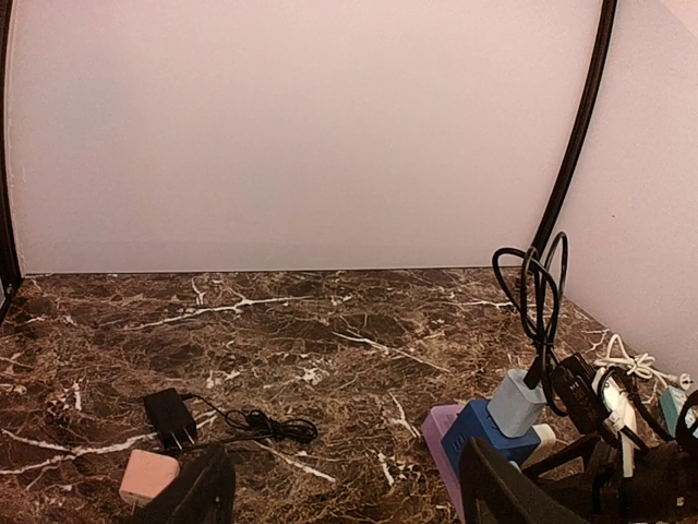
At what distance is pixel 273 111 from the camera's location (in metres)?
0.531

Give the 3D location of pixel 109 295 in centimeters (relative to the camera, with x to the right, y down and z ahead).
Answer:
(-32.6, 4.5, 46.0)

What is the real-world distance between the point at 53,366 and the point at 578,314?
959mm

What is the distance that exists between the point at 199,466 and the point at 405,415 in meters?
0.360

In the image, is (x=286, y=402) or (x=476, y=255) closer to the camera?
(x=286, y=402)

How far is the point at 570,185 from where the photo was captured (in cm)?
87.3

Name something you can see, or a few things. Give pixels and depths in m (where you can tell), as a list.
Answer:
- blue block (485, 431)
- black adapter (169, 417): 0.295 m
- pink plug (147, 475): 0.236 m

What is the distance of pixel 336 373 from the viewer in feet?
1.429

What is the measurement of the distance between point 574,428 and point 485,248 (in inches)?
21.31

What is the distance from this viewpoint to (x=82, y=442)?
0.856 ft

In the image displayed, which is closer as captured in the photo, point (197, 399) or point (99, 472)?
point (99, 472)

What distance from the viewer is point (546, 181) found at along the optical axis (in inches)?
34.18

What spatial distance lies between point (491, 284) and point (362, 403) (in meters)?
0.496

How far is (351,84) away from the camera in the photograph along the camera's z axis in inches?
21.95

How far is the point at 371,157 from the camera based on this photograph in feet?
2.088

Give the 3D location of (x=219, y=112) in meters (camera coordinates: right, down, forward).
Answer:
(-0.176, -0.220, 0.499)

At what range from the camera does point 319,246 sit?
68.0 centimetres

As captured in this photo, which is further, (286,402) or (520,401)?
(286,402)
